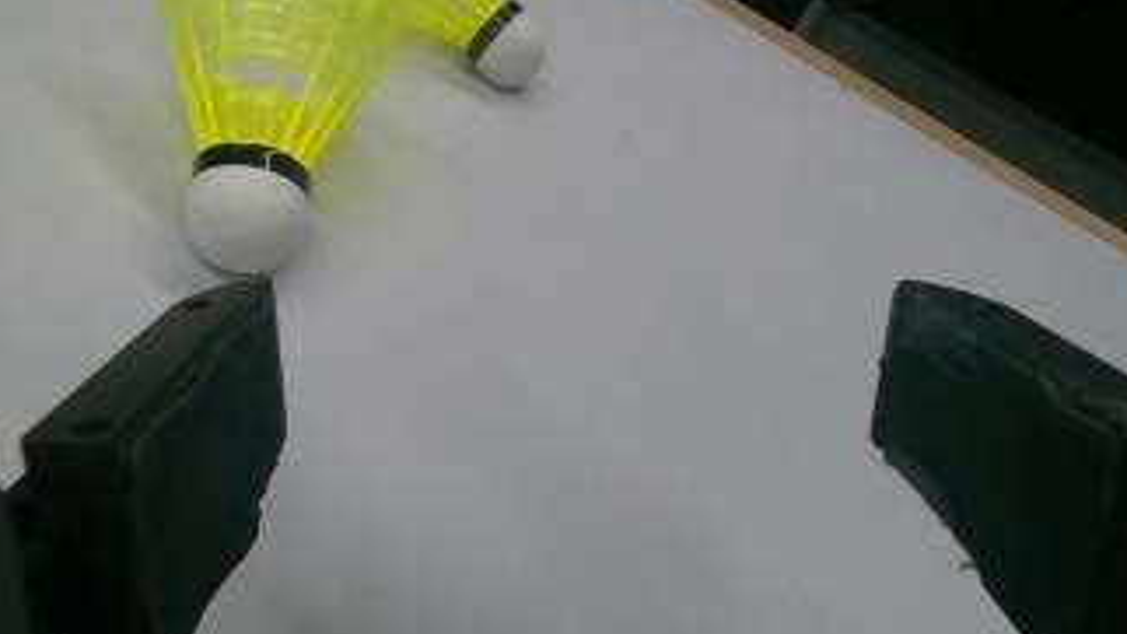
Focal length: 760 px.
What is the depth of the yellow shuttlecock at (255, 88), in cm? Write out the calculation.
Real size ≈ 4.7 cm
Edge pixels: (185, 97), (376, 74)
Size in pixels = √((376 − 185)² + (97 − 74)²) = 192 px
Distance = focal length × real size ÷ size in pixels = 760 × 4.7 ÷ 192 = 18.6 cm
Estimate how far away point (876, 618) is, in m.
0.169
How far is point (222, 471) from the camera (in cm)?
7.8
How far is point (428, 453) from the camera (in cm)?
16.1
